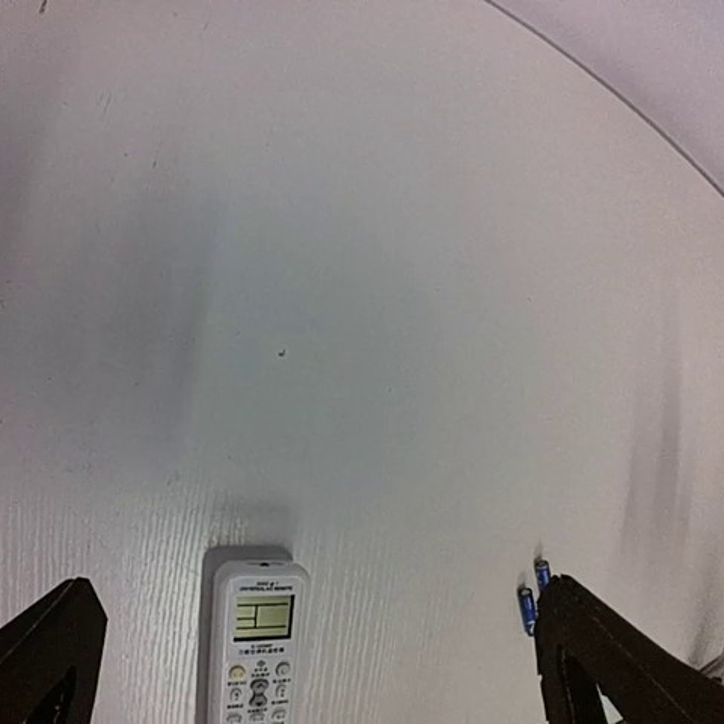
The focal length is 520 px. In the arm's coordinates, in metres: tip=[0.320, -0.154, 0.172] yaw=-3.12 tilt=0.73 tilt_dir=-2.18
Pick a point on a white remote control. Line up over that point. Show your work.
White remote control: at (260, 595)
Where the gripper would land: (159, 497)
Offset right in the image ≈ 0.044 m
Offset up in the image ≈ -0.049 m
Image right, in the arm's axes = (cos(yaw), sin(yaw)) = (cos(-3.12), sin(-3.12)) = (-1.000, -0.022)
Image up, in the arm's axes = (-sin(yaw), cos(yaw)) = (0.022, -1.000)
Move = offset right × image right + offset up × image up = 0.044 × (-1.000, -0.022) + (-0.049) × (0.022, -1.000) = (-0.045, 0.048) m
Target = tip + move = (0.320, -0.154) + (-0.045, 0.048) = (0.275, -0.106) m
Length of the move = √((-0.045)² + 0.048²) = 0.066 m
Lined up before the move (within 0.02 m)? 0.066 ≥ 0.02, so no
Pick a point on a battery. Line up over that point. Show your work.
Battery: at (524, 602)
Where the gripper would land: (159, 497)
Offset right in the image ≈ 0.255 m
Offset up in the image ≈ -0.103 m
Image right, in the arm's axes = (cos(yaw), sin(yaw)) = (cos(-3.12), sin(-3.12)) = (-1.000, -0.022)
Image up, in the arm's axes = (-sin(yaw), cos(yaw)) = (0.022, -1.000)
Move = offset right × image right + offset up × image up = 0.255 × (-1.000, -0.022) + (-0.103) × (0.022, -1.000) = (-0.257, 0.097) m
Target = tip + move = (0.320, -0.154) + (-0.257, 0.097) = (0.063, -0.057) m
Length of the move = √((-0.257)² + 0.097²) = 0.275 m
Lined up before the move (within 0.02 m)? 0.275 ≥ 0.02, so no
